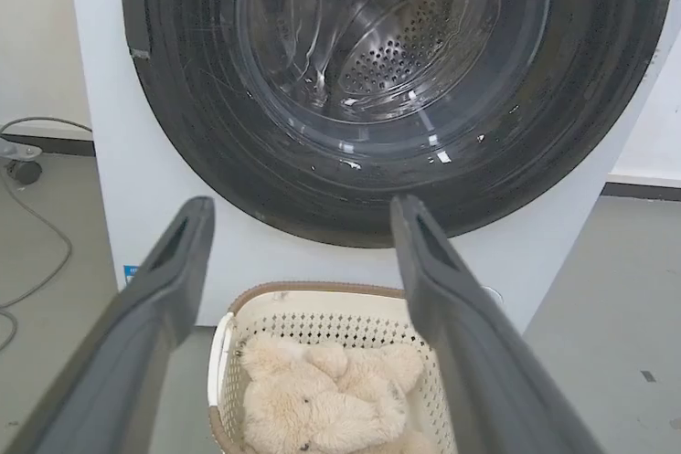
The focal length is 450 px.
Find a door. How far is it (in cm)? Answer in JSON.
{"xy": [398, 29], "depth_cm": 47.9}
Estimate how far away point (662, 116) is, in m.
1.04
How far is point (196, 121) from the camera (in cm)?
44.6
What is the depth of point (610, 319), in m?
0.79
